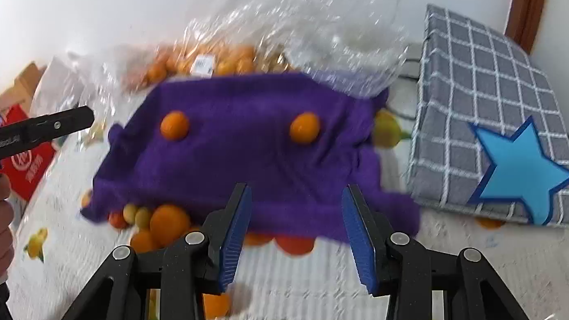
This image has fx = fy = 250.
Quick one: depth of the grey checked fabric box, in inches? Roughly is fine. 11 inches.
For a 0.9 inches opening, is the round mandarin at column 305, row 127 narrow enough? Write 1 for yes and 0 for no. 0
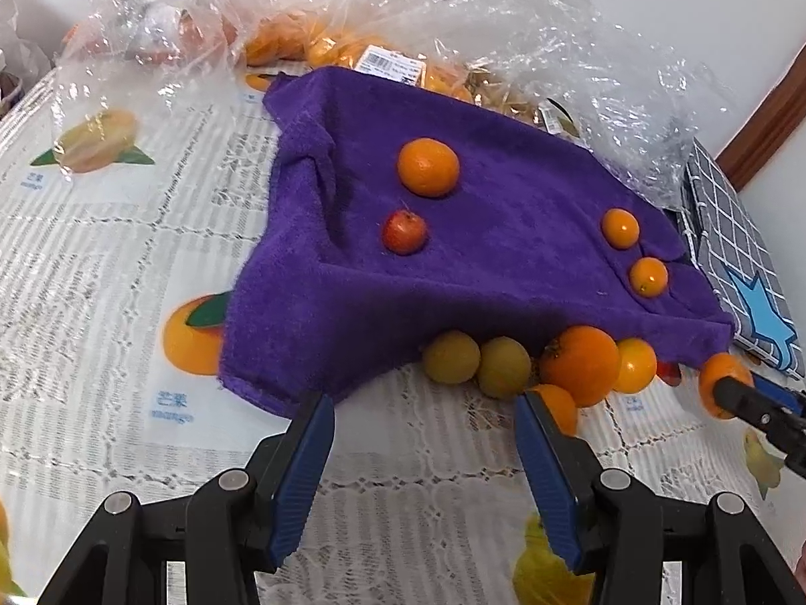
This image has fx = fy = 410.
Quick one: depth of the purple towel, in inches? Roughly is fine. 6 inches.
